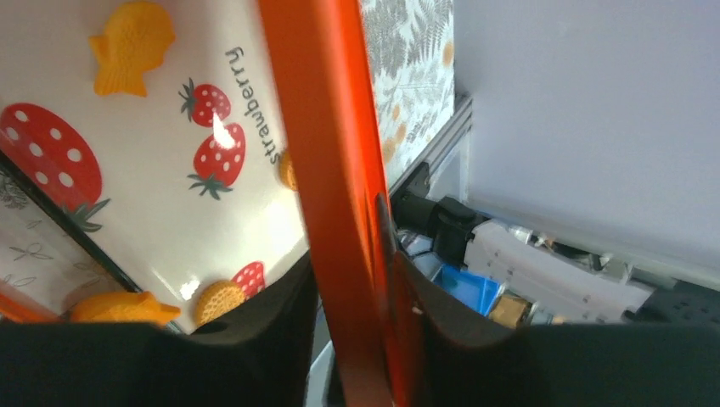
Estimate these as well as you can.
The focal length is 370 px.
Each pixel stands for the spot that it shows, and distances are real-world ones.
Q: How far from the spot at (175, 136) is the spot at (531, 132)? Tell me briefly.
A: My estimate is 67.0cm.
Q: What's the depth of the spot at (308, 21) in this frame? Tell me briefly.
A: Maybe 7.3cm.
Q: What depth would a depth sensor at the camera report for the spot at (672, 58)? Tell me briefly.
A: It's about 53.1cm away.
